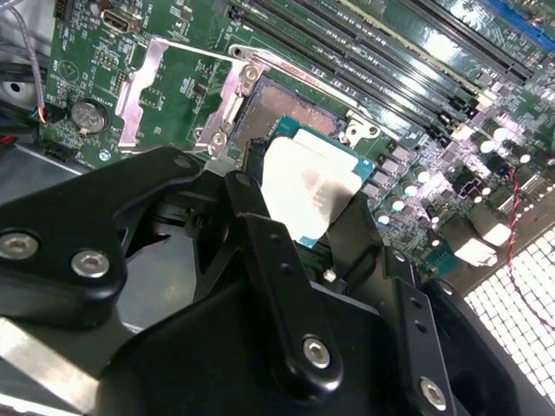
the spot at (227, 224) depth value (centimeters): 10.2
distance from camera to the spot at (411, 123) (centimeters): 20.9
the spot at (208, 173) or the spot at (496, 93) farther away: spot at (496, 93)
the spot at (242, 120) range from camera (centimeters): 21.2
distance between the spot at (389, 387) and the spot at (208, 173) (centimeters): 8.3
